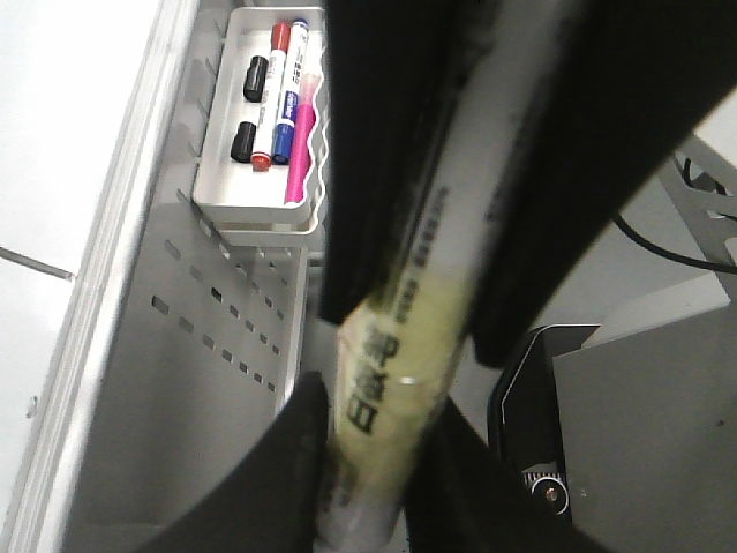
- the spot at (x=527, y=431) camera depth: 0.90 m.
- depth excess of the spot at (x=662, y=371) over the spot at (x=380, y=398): 0.53 m.
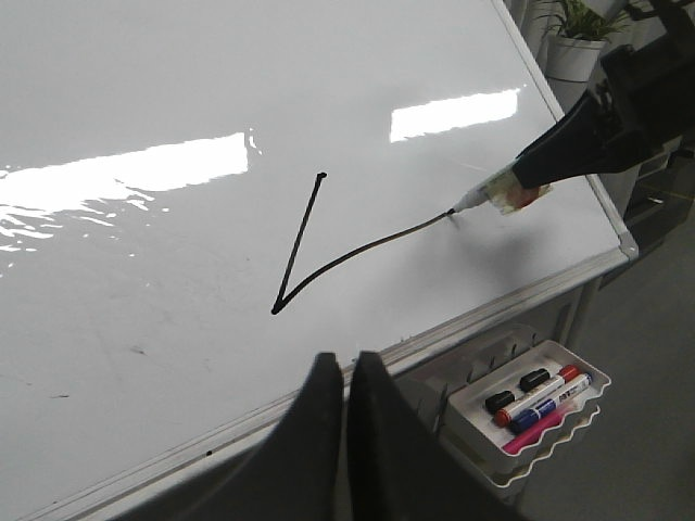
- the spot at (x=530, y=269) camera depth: 0.49 m.
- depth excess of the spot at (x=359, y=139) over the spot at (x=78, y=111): 0.11 m.
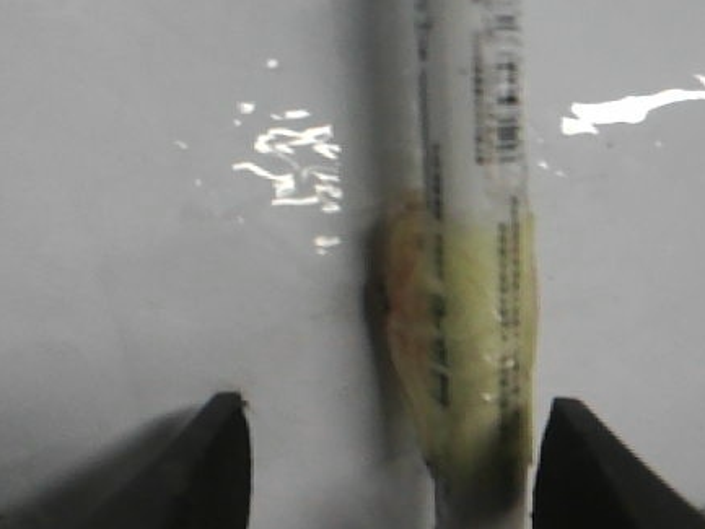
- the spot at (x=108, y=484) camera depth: 0.14 m.
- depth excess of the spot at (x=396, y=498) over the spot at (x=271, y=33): 0.03 m.
